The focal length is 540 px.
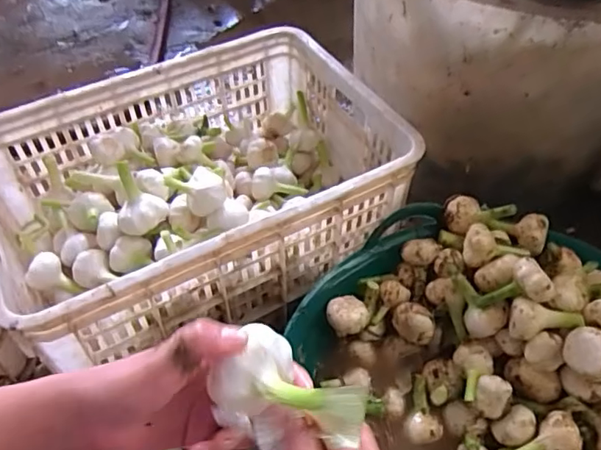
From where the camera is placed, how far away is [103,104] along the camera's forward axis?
79.5 centimetres

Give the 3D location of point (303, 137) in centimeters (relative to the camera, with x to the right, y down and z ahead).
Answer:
(0.5, -14.9, 91.7)

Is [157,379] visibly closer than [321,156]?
Yes

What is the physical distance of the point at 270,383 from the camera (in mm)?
283

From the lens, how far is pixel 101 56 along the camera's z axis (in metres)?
1.372

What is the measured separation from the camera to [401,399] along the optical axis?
0.668 m

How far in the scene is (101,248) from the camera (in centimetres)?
71.7

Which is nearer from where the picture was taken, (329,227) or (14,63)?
(329,227)

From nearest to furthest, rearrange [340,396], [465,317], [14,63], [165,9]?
[340,396] < [465,317] < [14,63] < [165,9]

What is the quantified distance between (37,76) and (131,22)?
273 millimetres

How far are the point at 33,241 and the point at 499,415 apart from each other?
66.1 cm

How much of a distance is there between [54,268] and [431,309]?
1.617 ft

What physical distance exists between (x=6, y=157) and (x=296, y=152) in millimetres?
437

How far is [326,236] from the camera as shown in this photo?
717 mm

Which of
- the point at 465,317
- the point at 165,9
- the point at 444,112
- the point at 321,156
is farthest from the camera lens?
the point at 165,9

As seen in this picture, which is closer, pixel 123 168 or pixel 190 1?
pixel 123 168

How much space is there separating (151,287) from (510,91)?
1.835 ft

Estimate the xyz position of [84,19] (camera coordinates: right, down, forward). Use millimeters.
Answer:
(-556, -531, 1413)

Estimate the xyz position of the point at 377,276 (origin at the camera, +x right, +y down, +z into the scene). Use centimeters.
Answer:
(10.4, 7.0, 73.3)

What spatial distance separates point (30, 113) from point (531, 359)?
725 mm

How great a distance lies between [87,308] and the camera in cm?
55.2

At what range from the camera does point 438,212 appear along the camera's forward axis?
73.1 cm

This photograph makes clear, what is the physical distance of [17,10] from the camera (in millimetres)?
1406
